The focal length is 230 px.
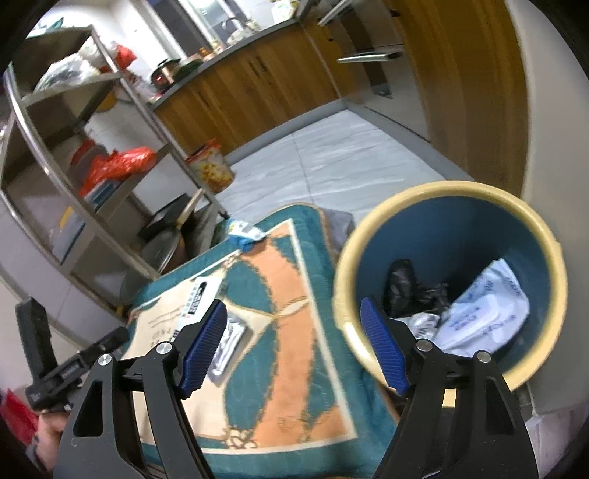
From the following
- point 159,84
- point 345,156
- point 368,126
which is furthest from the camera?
point 159,84

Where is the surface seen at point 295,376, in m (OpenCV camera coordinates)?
(0.000, 0.138, 0.208)

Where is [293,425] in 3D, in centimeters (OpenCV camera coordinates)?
(-0.2, 17.8, 16.9)

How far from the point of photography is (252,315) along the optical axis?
0.294m

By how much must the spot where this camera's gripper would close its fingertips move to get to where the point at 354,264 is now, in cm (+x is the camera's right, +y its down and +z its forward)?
(6.3, -1.5, 11.1)

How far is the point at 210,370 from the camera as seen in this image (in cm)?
25.0

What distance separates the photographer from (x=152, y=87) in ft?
3.892

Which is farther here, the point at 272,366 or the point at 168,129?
the point at 168,129

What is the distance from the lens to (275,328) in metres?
0.262

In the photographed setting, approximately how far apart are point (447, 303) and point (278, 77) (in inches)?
61.76

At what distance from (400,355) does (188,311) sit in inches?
13.80

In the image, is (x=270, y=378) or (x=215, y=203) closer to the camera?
(x=270, y=378)

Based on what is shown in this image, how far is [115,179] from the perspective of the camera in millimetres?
479

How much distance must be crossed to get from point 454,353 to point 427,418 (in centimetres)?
24.0

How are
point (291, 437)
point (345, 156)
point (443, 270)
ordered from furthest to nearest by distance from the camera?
1. point (345, 156)
2. point (443, 270)
3. point (291, 437)

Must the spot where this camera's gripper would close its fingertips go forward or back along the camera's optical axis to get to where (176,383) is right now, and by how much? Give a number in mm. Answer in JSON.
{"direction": "back", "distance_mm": 70}

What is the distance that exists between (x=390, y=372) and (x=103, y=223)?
586 millimetres

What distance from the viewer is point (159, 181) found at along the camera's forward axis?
1134 mm

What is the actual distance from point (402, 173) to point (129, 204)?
120.4 centimetres

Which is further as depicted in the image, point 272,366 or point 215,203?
point 215,203

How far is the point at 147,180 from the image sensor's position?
1.031m

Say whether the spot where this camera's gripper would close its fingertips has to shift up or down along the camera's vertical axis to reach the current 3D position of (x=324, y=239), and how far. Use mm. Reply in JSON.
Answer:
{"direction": "up", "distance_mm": 43}

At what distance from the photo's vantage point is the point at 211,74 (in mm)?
1134

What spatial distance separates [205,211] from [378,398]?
955mm

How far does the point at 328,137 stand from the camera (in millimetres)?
1171

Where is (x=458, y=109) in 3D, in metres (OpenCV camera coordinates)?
(0.356, -0.294, 0.333)

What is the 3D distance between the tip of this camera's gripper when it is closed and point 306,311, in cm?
13.3
